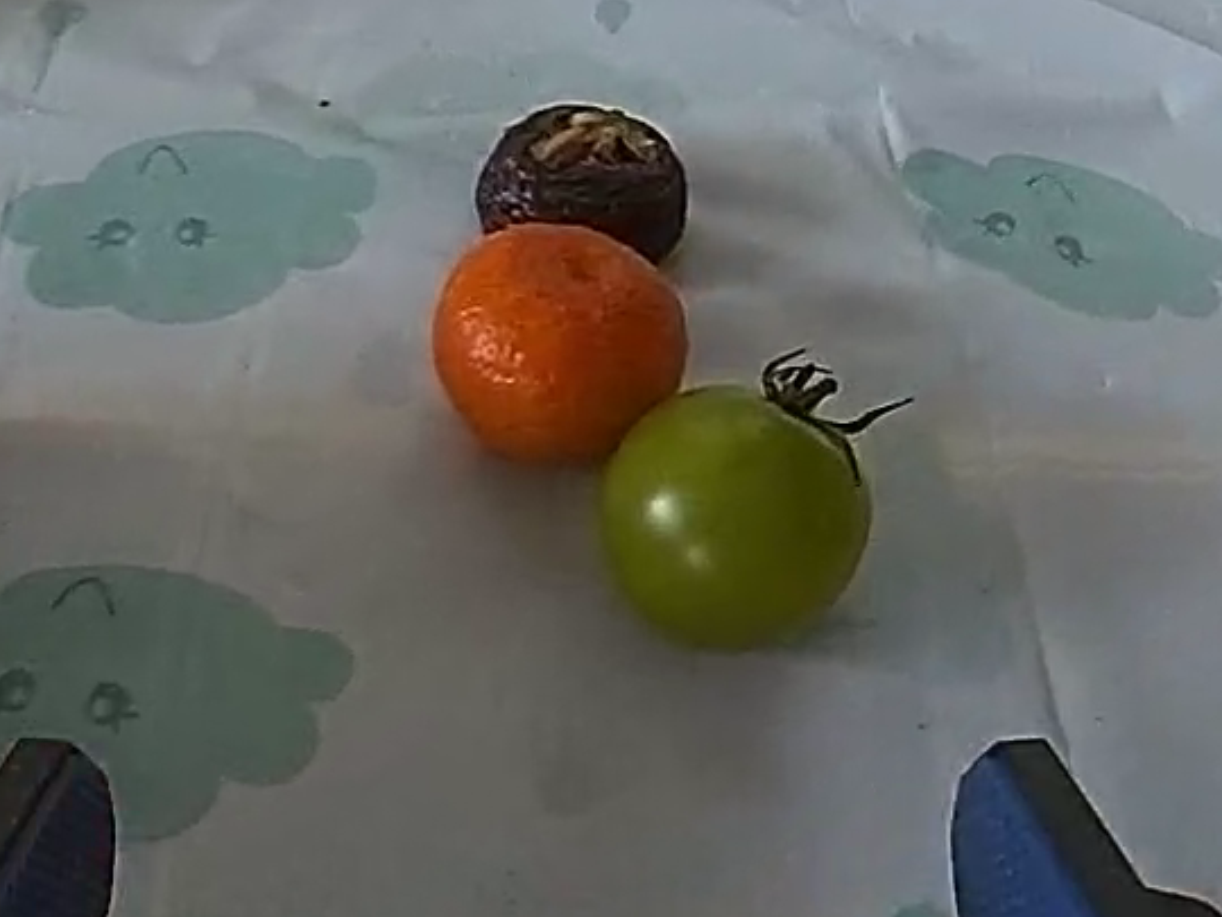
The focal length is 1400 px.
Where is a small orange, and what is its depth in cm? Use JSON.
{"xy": [562, 340], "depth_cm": 19.6}
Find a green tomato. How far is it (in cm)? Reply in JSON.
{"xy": [738, 503], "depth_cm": 17.5}
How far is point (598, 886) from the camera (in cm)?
17.3
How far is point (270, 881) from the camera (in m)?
0.17
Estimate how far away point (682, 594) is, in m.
0.18
